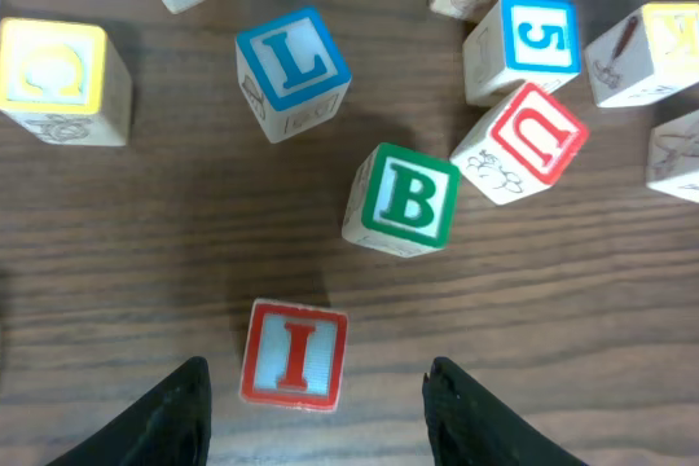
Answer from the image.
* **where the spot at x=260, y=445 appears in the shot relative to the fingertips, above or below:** Below.
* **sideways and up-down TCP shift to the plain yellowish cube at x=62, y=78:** Left by 3 inches / up by 2 inches.
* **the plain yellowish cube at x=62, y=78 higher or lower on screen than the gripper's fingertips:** Higher.
